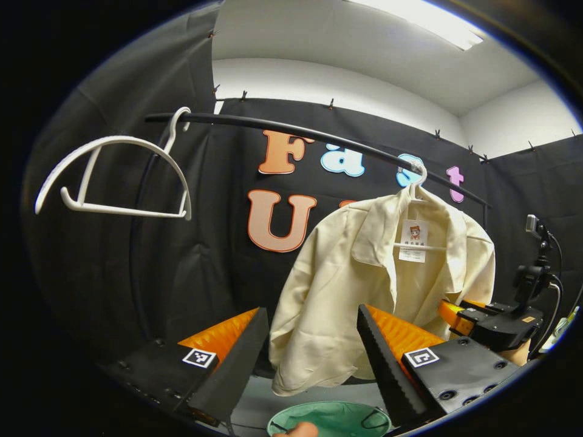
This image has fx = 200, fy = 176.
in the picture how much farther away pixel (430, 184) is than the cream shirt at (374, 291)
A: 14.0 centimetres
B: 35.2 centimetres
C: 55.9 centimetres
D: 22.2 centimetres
C
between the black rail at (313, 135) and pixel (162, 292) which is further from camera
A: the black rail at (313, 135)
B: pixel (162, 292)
B
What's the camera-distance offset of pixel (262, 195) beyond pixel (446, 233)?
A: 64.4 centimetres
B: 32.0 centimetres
A
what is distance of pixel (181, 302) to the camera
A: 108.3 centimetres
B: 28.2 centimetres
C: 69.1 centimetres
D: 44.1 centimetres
C
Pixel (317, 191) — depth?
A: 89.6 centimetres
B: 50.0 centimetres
A
